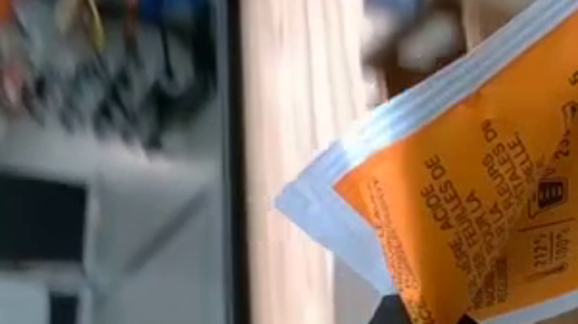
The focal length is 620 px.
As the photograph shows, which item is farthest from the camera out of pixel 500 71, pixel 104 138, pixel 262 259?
pixel 104 138

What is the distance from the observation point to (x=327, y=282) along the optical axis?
18.06 inches

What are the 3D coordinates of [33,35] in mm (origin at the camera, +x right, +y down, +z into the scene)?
(-1084, -536, 2883)

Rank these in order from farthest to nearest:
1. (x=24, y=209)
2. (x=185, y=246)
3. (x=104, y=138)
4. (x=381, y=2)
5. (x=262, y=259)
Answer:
1. (x=24, y=209)
2. (x=104, y=138)
3. (x=185, y=246)
4. (x=262, y=259)
5. (x=381, y=2)

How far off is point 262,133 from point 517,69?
0.531 m

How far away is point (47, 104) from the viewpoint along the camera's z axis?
3.344 metres

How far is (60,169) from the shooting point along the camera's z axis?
3.893 metres

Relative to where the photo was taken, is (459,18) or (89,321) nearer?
(459,18)

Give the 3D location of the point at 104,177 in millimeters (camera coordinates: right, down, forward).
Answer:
(-1104, 103, 3947)

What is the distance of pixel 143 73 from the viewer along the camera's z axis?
3.134m

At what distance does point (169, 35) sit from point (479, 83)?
3232mm

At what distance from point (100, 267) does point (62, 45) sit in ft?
5.154

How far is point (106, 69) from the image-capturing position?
309.9 centimetres

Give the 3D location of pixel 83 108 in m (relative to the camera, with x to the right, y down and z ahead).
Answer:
(-1.043, -0.267, 3.391)

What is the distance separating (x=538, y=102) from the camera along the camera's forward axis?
8.5 cm

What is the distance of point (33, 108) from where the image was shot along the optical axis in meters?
3.367

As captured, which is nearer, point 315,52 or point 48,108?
point 315,52

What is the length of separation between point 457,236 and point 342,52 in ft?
1.409

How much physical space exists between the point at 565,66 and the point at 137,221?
3.997 m

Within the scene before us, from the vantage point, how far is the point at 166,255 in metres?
3.473

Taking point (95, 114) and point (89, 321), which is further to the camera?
point (89, 321)

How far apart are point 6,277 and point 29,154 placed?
0.989 meters

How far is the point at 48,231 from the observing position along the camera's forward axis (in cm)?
413.2
